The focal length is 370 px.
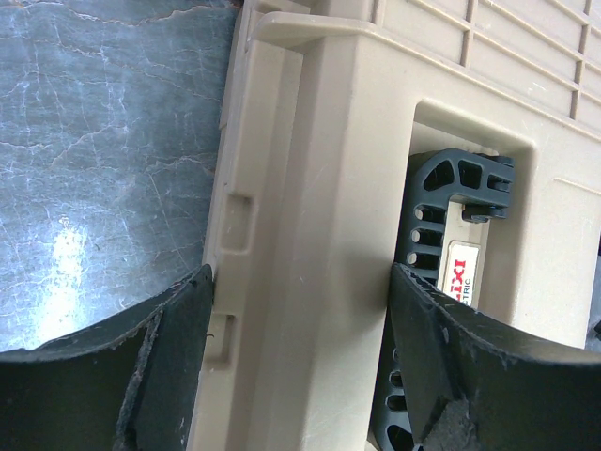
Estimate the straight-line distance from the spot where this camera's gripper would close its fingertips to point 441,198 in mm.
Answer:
72

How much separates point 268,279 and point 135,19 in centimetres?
26.7

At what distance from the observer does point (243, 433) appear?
0.146 metres

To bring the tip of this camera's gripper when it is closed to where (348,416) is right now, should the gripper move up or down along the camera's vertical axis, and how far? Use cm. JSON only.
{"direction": "down", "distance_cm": 5.3}

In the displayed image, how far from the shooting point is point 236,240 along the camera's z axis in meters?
0.146

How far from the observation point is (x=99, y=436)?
6.7 centimetres

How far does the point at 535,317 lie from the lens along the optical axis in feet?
0.625

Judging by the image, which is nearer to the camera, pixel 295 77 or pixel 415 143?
pixel 295 77

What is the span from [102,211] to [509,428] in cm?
30.1

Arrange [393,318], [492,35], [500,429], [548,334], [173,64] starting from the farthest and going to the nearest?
[173,64] > [548,334] > [492,35] > [393,318] > [500,429]

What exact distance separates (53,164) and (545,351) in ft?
1.044

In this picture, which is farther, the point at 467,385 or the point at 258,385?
the point at 258,385

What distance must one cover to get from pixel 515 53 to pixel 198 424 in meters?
0.216

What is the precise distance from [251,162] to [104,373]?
95mm

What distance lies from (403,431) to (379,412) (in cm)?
1.5

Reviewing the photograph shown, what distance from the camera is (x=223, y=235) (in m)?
0.144

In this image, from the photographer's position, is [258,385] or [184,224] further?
[184,224]

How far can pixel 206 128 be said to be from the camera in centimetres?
32.1

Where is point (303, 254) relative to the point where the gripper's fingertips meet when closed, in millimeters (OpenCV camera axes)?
(1, -9, -13)

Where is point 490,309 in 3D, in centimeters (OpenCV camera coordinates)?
(9.6, 4.3, 19.1)

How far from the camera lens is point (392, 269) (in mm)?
140

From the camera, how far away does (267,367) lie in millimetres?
142

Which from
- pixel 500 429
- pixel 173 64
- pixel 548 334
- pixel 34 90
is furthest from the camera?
pixel 173 64

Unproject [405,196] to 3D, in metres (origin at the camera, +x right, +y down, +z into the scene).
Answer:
(0.043, -0.013, 0.161)

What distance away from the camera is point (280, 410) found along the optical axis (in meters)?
0.136

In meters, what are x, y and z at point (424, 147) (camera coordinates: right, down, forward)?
(0.057, -0.038, 0.176)

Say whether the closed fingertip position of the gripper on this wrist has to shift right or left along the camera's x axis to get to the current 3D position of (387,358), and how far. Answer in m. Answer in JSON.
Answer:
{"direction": "right", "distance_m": 0.037}
